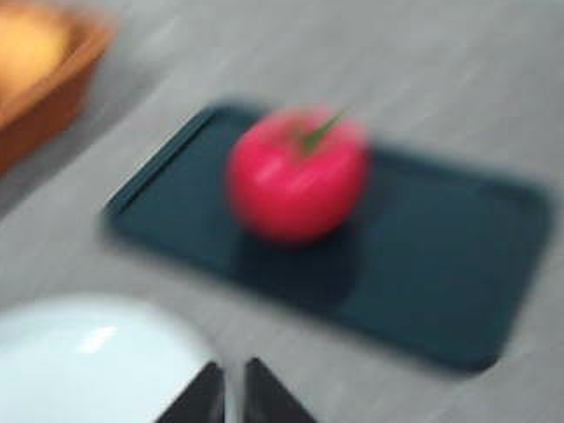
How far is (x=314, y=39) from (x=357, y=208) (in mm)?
226

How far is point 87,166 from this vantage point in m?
0.57

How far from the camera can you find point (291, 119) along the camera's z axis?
481 millimetres

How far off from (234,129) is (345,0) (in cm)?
22.1

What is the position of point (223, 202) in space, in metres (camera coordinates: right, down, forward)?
(-0.039, -0.006, 0.528)

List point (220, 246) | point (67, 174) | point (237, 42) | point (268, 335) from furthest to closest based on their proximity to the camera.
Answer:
point (237, 42), point (67, 174), point (220, 246), point (268, 335)

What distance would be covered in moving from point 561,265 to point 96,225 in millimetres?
293

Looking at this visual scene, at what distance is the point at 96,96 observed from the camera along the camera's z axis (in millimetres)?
637

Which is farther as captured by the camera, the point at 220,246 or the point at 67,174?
the point at 67,174

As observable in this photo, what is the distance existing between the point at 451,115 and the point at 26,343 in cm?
34.9

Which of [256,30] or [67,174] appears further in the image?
[256,30]

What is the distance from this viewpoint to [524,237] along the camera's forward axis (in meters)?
0.49

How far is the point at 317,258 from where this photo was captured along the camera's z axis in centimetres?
48.6

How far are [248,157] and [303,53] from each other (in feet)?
0.78

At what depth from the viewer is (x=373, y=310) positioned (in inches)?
17.84

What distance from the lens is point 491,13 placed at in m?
0.71

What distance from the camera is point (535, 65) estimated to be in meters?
0.65

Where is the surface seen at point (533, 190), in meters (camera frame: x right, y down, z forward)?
(0.162, -0.014, 0.521)

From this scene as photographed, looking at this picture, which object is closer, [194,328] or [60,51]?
[194,328]

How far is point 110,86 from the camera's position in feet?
2.12

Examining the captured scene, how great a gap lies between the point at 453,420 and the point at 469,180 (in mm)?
186

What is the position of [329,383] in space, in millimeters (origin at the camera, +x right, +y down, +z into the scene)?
(25, 92, 423)

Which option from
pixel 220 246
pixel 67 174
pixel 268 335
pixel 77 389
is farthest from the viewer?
pixel 67 174
